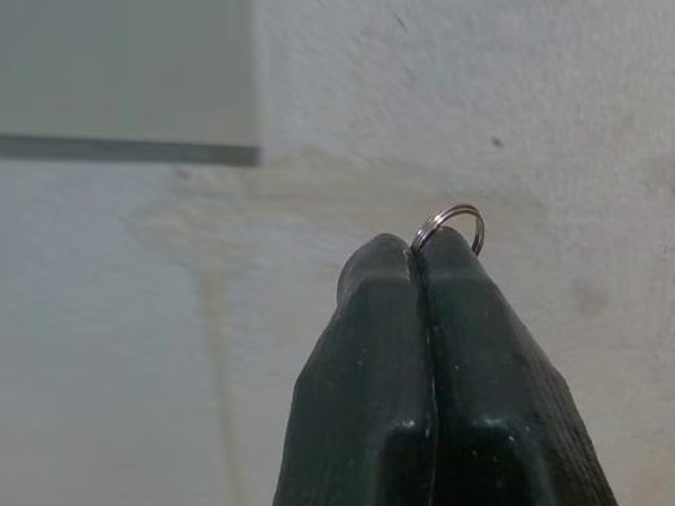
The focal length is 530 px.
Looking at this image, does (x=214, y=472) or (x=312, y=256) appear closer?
(x=312, y=256)

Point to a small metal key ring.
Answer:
(448,226)

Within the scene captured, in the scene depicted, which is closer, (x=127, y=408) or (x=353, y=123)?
(x=353, y=123)

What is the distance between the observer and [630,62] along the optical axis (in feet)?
0.659

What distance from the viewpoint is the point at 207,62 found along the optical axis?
0.736 feet

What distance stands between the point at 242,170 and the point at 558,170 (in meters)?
0.143

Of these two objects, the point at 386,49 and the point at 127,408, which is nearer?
the point at 386,49

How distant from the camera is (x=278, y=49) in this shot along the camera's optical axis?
21.8 centimetres

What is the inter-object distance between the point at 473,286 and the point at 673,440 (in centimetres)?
27.7

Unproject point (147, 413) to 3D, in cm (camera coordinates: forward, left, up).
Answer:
(32.6, 11.4, -9.6)

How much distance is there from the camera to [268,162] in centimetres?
24.2

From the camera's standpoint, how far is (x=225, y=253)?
0.877 ft

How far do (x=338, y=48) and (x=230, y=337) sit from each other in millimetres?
162

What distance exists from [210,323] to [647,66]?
0.788ft

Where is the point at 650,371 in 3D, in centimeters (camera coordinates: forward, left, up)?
(26.1, -16.0, -6.1)

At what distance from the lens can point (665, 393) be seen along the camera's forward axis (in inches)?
10.47

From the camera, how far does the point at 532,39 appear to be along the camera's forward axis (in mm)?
202

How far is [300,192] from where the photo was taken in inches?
9.69
